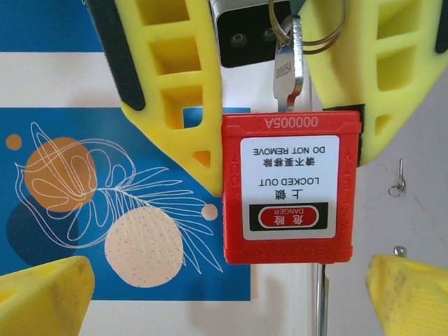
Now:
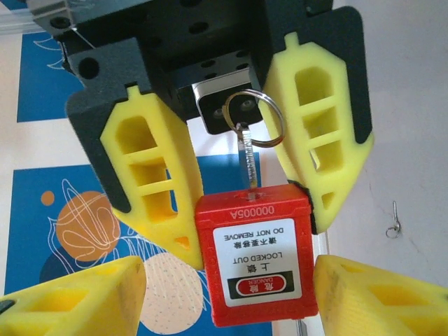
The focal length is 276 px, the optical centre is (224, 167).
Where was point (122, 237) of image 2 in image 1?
[99, 189]
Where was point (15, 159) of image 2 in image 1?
out of view
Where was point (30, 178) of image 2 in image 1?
out of view
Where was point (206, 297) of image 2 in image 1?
[186, 253]
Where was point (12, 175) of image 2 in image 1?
out of view
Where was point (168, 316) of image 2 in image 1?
[146, 270]
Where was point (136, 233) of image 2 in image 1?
[114, 185]
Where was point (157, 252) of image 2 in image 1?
[136, 206]
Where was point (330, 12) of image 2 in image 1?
out of view
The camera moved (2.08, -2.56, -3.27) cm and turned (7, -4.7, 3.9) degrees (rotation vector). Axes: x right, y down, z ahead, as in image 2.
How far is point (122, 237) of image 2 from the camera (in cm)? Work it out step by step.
Same point in image 1: (99, 189)
Lens distortion: small
Without the rotation = (99, 189) rotated by (-7, 4.7, -3.9) degrees = (126, 230)
Shift in y = 230 - 237 = -7 px, too small to triangulate
Depth by eye ≈ 64.0 cm
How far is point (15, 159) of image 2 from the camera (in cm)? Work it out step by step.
Same point in image 1: out of view, so can't triangulate
Depth by eye ≈ 70.5 cm
